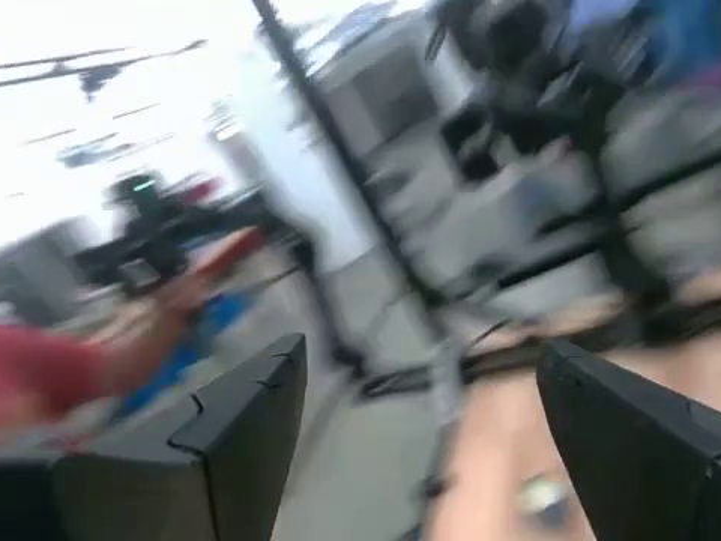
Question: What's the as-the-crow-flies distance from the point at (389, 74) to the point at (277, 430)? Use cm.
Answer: ~407.2 centimeters

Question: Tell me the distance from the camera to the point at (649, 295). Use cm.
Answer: ~77.1 centimeters

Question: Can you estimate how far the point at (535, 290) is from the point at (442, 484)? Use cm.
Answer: ~56.5 centimeters

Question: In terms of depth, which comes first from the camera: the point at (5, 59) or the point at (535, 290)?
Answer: The point at (535, 290)

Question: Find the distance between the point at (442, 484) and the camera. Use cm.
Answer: ~78.3 centimeters

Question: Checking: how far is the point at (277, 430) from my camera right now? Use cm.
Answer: ~8.5 centimeters

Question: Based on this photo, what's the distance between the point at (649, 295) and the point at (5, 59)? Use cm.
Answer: ~426.4 centimeters

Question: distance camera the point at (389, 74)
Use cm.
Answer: ~383.4 centimeters

